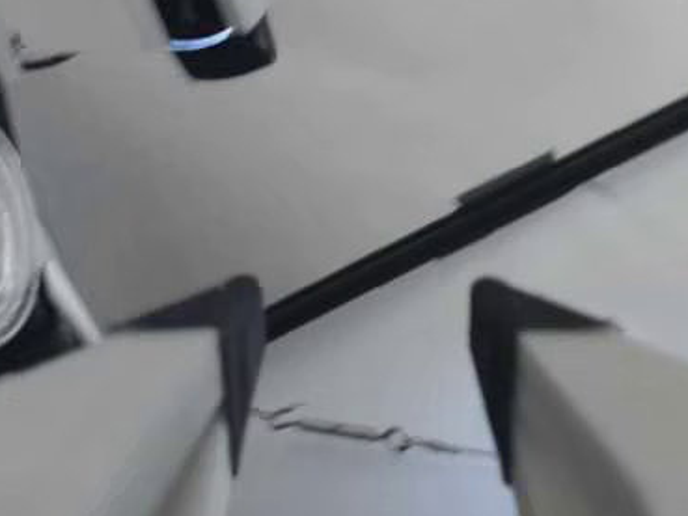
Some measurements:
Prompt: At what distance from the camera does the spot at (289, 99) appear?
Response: about 79.5 cm

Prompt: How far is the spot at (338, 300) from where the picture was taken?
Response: about 76.9 cm

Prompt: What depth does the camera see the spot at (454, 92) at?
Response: about 80.1 cm

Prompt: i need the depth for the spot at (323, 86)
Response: about 79.4 cm

